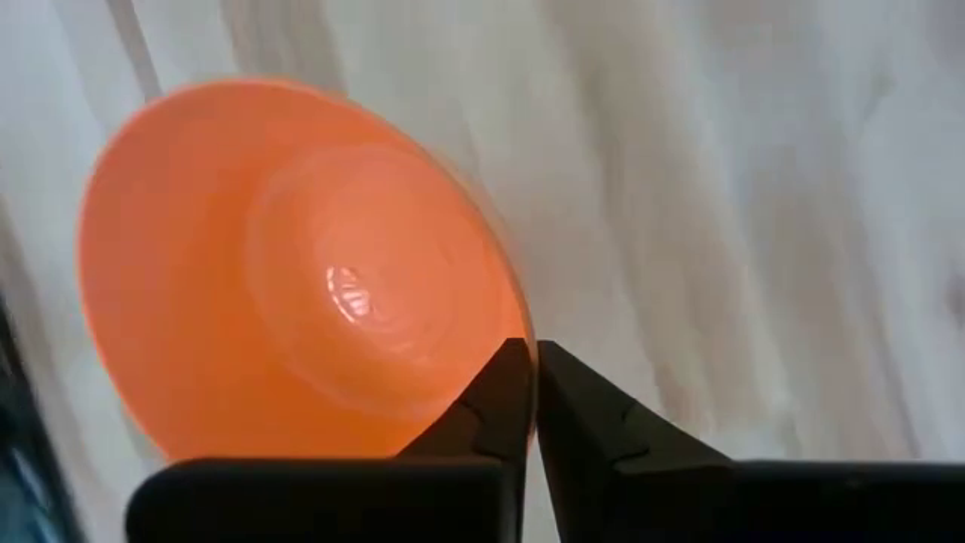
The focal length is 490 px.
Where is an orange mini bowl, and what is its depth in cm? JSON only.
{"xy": [303, 300], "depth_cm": 14.7}
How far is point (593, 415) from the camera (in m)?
0.070
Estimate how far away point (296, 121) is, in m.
0.121
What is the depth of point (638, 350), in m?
0.186
